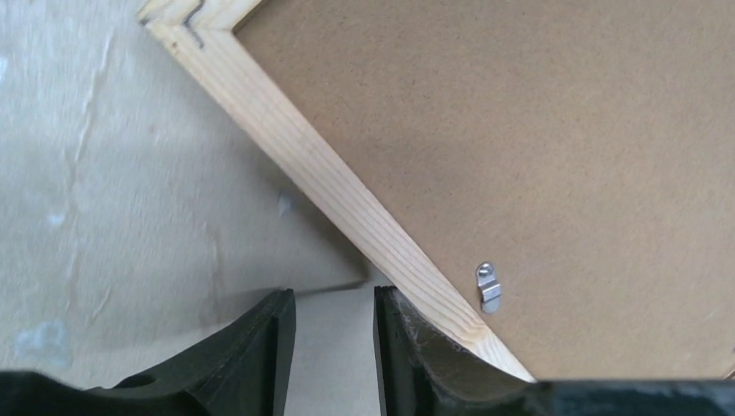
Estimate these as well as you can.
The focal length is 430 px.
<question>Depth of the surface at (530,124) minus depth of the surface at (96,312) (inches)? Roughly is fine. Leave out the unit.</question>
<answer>1</answer>
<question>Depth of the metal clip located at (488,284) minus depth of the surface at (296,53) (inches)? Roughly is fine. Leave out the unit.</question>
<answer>2</answer>
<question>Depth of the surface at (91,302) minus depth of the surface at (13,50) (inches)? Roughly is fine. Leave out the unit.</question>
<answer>1</answer>
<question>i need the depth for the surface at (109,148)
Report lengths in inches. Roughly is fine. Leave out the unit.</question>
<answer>5</answer>
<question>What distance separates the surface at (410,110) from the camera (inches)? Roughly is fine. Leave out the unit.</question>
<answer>5</answer>
